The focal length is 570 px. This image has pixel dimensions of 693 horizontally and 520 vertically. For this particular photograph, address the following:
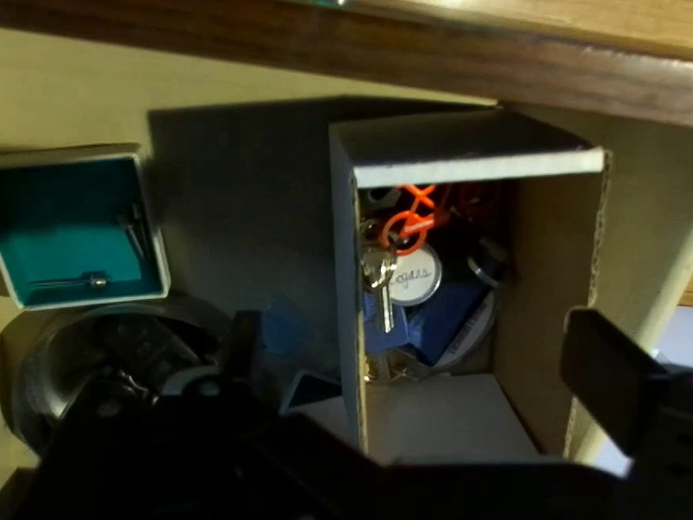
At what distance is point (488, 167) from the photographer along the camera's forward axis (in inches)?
6.93

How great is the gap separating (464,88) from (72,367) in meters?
0.243

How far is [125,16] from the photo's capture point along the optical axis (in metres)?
0.135

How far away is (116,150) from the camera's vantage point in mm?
241

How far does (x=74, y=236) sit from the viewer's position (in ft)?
0.836

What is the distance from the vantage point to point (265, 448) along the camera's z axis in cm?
8.8

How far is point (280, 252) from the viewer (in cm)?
28.3

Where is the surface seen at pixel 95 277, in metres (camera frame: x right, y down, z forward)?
(-0.120, 0.009, 0.264)

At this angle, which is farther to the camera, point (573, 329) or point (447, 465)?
point (573, 329)

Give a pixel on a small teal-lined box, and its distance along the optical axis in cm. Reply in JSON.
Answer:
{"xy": [69, 227], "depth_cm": 25.2}

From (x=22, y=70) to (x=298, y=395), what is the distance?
0.657ft

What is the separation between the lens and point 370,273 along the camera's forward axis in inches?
9.70

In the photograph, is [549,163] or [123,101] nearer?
[549,163]

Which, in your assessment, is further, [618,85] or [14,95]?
[14,95]

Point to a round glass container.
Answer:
(61, 367)

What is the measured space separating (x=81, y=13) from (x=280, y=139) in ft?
0.420

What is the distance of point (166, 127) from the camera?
0.248 metres

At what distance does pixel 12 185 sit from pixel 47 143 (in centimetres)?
2.4

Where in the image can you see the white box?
(351,297)

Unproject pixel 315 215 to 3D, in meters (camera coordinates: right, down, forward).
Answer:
(-0.015, -0.022, 0.277)
